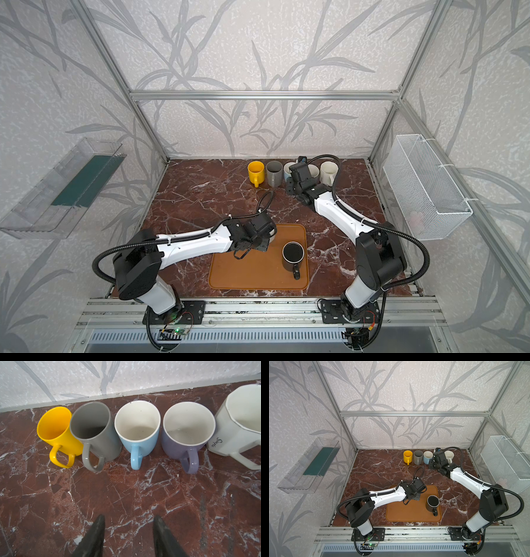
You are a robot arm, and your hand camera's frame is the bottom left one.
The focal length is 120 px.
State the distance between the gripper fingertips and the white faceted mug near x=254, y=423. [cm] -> It's 28 centimeters.
